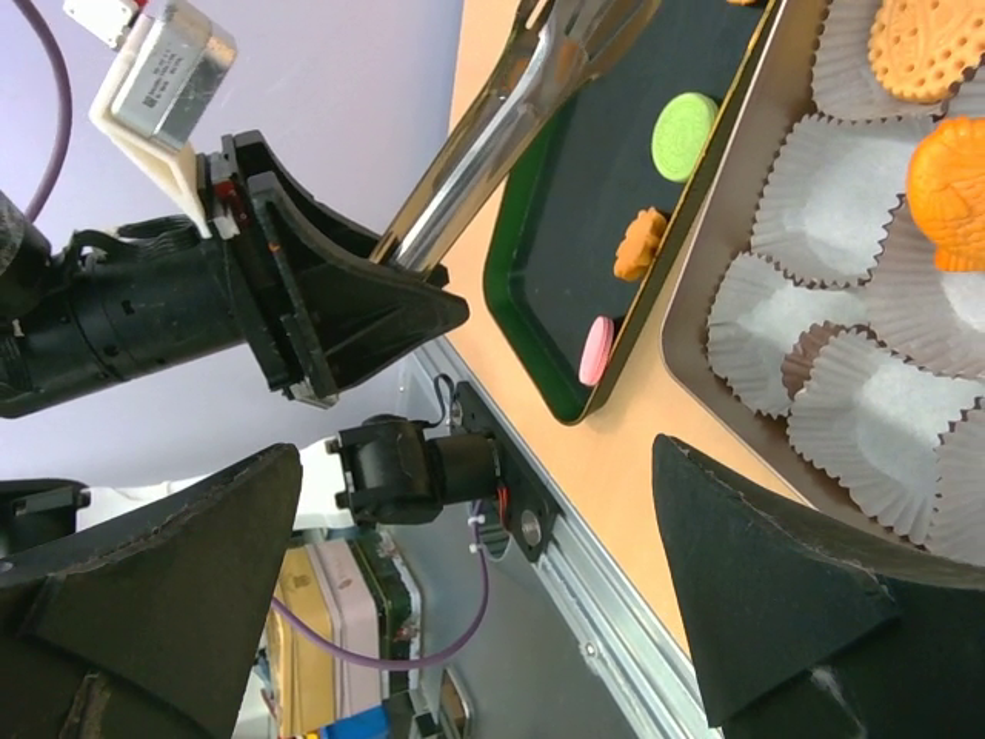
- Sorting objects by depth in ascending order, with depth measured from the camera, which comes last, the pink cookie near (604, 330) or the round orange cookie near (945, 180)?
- The pink cookie.
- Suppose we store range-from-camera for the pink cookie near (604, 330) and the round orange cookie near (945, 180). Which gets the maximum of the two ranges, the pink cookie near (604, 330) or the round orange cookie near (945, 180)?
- The pink cookie.
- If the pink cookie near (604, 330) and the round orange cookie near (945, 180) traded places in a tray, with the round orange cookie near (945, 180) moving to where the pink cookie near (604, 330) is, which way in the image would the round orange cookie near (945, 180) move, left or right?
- Left.
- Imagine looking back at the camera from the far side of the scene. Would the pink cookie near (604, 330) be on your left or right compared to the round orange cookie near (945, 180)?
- Right.
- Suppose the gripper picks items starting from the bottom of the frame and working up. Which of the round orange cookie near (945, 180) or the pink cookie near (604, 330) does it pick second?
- The round orange cookie.
